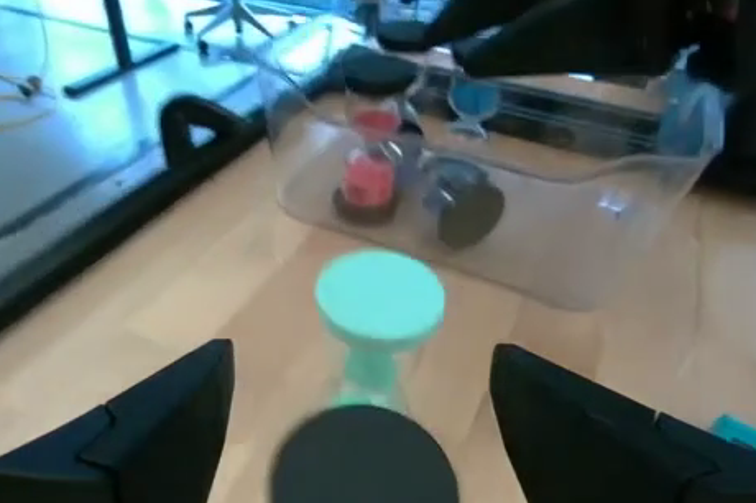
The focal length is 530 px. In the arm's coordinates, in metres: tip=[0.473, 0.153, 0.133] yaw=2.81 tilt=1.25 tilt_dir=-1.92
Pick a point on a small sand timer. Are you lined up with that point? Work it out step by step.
Small sand timer: pixel (380, 291)
Where the gripper would land, going straight down: (346, 460)
Gap right in the picture ≈ 0.015 m
Gap up in the picture ≈ 0.064 m
Picture right, in the arm's axes = (cos(yaw), sin(yaw)) = (cos(2.81), sin(2.81)) = (-0.946, 0.326)
Picture up, in the arm's axes = (-sin(yaw), cos(yaw)) = (-0.326, -0.946)
Move = gap right · picture right + gap up · picture up = 0.015 · (-0.946, 0.326) + 0.064 · (-0.326, -0.946) = (-0.035, -0.056) m
Target = tip + move = (0.473, 0.153) + (-0.035, -0.056) = (0.438, 0.097) m
Length of the move = √((-0.035)² + (-0.056)²) = 0.066 m
Lined up (within 0.02 m)? 0.066 ≥ 0.02, so no
